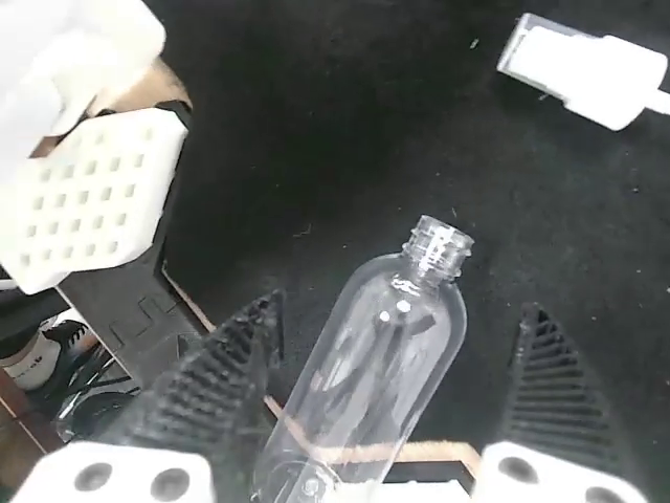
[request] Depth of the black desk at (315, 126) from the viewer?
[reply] 16.5 cm
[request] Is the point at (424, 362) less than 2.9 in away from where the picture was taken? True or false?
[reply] false
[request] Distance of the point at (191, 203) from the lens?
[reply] 17.7 cm
